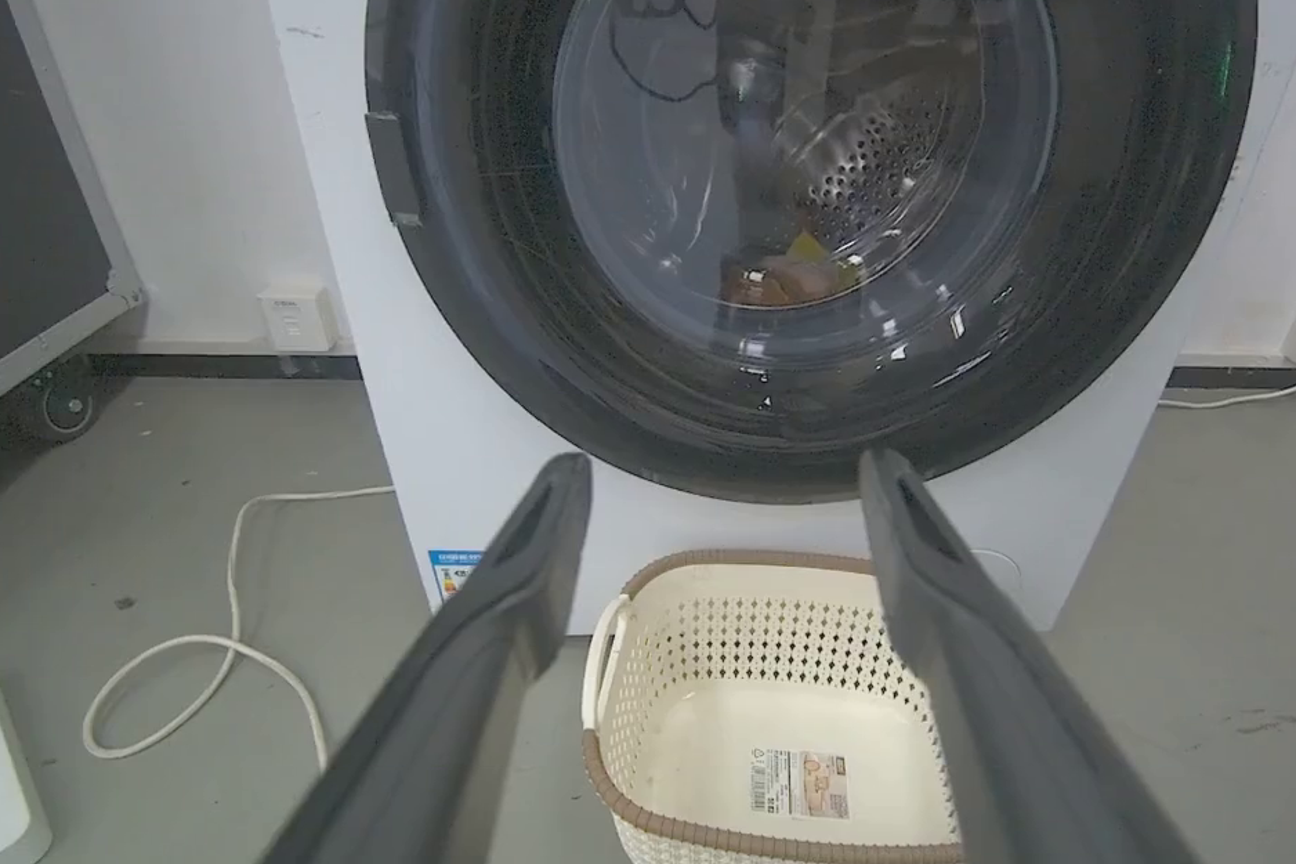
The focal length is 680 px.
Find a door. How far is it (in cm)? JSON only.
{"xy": [1140, 226], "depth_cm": 40.9}
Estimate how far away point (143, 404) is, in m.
1.048
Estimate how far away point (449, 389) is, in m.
0.499
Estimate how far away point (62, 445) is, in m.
0.950
